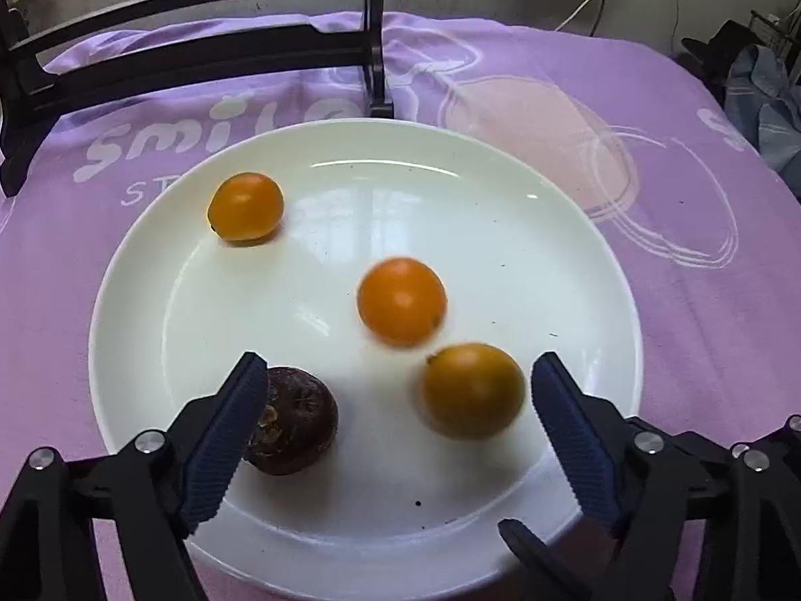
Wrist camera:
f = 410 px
The small orange fruit located at (x=399, y=297) remains still. In the picture, must the dark wrinkled fruit located at (x=298, y=421) travel down or up to get to it?
A. down
B. up
B
On screen, relative to the dark wrinkled fruit located at (x=298, y=421), is the white plate located at (x=391, y=521) up or down?
A. down
B. up
A
Based on the image, is the small orange fruit located at (x=399, y=297) more than 8 centimetres across?
A. No
B. Yes
A
